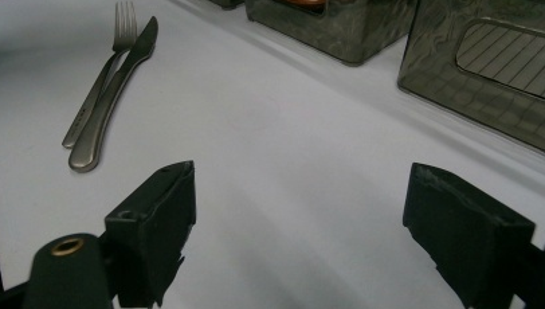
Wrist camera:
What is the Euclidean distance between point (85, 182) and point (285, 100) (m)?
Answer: 0.144 m
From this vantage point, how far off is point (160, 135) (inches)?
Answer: 8.1 in
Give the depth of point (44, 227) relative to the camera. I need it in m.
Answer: 0.163 m
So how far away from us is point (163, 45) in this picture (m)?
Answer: 0.295 m
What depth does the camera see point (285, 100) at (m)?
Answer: 0.217 m
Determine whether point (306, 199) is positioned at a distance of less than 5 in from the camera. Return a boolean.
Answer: false
